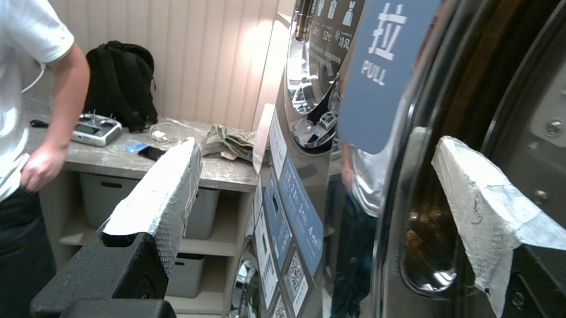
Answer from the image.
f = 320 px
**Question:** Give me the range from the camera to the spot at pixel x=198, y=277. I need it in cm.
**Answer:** 156.2

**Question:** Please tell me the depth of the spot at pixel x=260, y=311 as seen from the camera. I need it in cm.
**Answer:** 82.1

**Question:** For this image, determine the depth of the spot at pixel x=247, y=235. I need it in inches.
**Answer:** 44.9

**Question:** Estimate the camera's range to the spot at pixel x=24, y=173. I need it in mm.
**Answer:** 736

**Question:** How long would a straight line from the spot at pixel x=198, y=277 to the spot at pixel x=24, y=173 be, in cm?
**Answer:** 100.4

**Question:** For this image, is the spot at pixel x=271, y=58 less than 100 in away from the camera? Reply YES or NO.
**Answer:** YES.

